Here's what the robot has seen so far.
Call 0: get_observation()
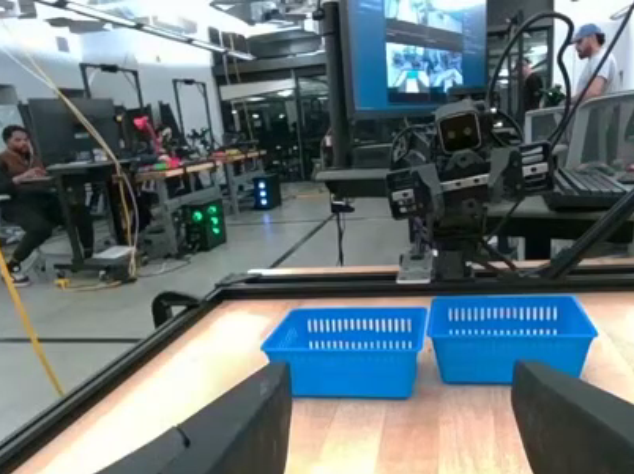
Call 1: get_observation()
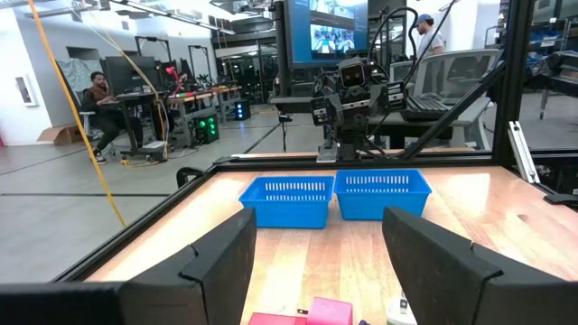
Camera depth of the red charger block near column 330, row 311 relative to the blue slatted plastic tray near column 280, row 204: closer.
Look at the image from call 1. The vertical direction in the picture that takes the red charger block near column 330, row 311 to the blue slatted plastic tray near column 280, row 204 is up.
